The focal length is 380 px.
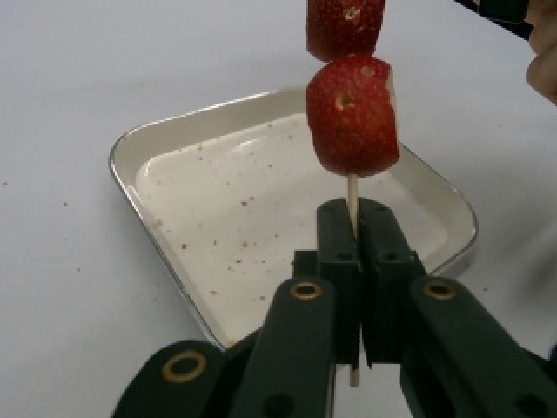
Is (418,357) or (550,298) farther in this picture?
(550,298)

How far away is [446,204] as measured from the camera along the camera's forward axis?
0.205m

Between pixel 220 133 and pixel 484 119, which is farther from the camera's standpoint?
pixel 484 119

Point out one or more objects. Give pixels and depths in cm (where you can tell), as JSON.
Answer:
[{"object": "thin wooden skewer", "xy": [352, 187]}, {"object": "white metal tray", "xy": [204, 131], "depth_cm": 22.7}]

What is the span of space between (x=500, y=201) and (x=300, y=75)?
0.174 meters

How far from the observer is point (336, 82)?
0.087m

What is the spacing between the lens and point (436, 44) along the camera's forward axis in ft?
1.234

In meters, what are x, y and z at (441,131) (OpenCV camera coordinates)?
(0.122, -0.058, 0.272)

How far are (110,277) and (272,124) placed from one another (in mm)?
134

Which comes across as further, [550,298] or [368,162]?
[550,298]

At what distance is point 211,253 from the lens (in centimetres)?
17.8

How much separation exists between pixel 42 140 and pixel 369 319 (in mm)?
214

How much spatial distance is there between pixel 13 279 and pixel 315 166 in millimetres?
154

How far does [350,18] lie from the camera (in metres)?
0.094

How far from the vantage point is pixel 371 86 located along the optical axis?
0.280 ft

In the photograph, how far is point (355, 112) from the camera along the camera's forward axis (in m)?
0.085

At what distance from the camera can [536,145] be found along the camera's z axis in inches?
10.81

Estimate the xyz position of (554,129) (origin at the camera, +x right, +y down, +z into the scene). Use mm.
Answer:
(229, -66, 293)
